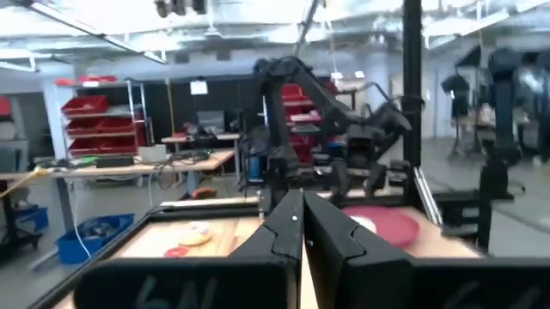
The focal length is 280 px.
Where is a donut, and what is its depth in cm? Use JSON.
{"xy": [198, 235], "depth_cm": 60.4}
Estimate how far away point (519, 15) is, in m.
3.558
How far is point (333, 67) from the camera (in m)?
4.255
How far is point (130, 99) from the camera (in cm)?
386.7
